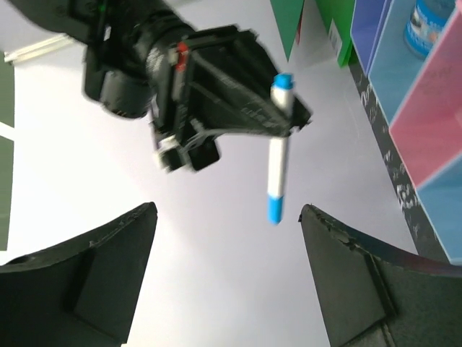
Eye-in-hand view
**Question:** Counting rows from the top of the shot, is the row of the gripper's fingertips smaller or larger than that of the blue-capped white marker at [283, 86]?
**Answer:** larger

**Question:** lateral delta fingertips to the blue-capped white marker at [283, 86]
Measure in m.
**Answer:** 0.032 m right

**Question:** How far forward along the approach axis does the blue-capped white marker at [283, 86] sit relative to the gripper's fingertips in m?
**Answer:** 0.067 m

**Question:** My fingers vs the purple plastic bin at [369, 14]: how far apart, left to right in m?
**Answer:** 0.171 m right

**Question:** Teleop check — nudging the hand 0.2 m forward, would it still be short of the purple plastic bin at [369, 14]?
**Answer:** yes

